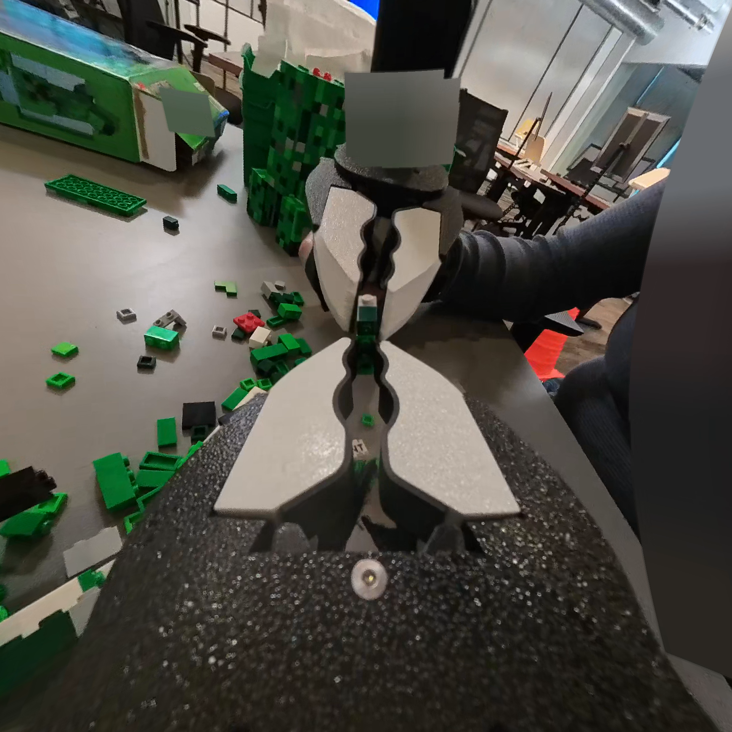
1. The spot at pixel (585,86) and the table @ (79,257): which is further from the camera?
the spot at pixel (585,86)
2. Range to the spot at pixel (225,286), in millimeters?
254 millimeters
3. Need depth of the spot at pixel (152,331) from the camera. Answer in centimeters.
19.1 centimeters
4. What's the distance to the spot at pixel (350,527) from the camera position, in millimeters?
158 millimeters
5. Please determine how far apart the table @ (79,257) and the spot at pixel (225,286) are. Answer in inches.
3.9 inches
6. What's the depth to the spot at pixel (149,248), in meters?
0.259 meters
